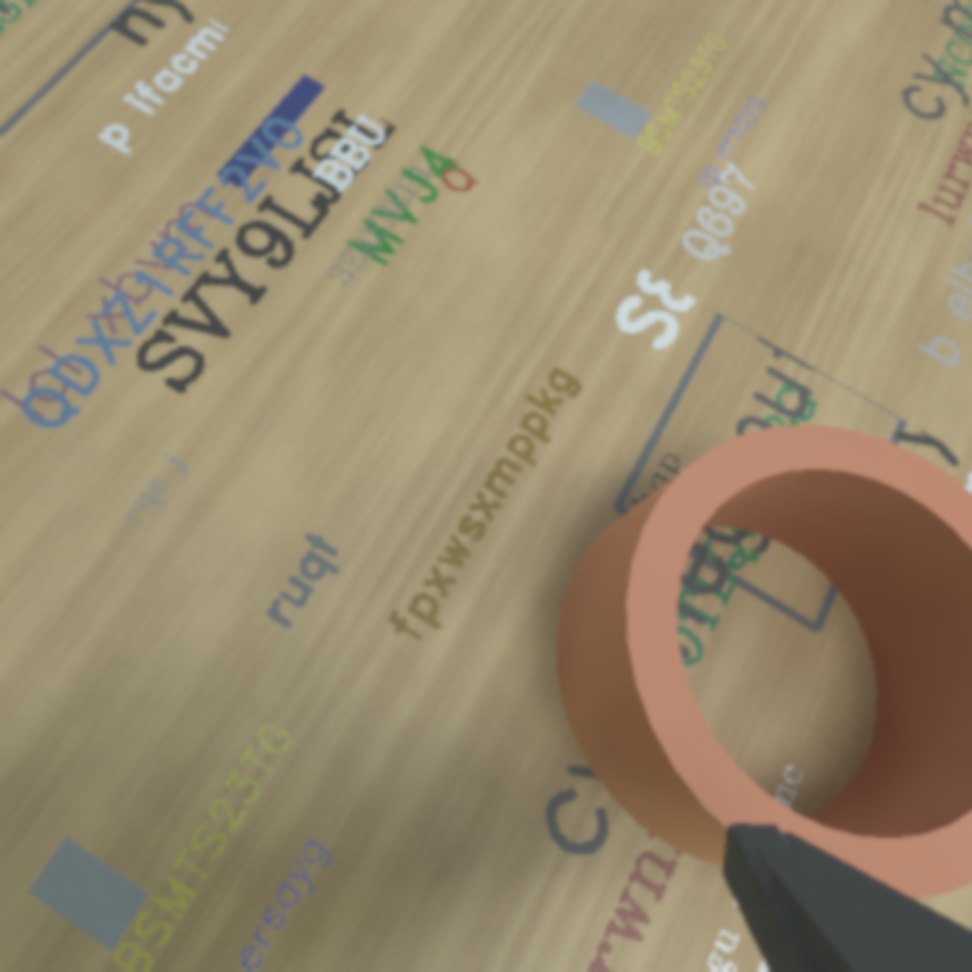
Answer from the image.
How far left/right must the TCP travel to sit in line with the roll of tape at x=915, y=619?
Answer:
Right by 13.4 centimetres.
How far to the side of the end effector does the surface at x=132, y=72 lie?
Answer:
Left by 7.7 centimetres.
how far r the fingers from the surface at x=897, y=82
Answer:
31.9 centimetres.
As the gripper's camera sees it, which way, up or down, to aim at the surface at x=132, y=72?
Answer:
Up.
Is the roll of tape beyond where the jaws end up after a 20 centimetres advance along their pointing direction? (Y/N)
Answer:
N.
